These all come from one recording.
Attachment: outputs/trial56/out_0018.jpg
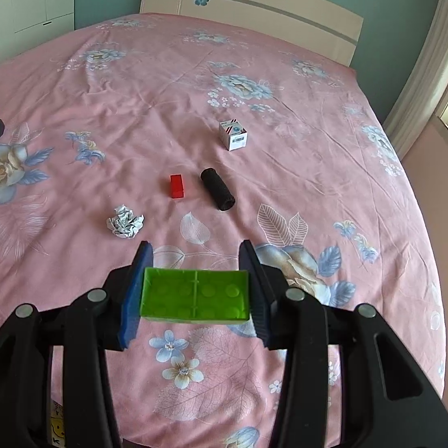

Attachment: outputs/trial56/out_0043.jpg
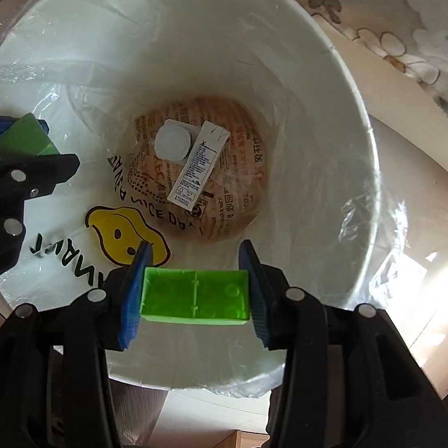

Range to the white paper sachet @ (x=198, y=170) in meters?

0.326

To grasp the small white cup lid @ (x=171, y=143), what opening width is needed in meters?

0.049

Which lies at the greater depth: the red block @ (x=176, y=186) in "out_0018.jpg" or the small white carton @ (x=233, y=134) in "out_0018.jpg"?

small white carton

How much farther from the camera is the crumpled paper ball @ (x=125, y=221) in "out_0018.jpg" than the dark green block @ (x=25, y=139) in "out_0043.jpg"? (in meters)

0.261

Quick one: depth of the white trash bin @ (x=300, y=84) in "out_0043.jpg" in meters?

0.105

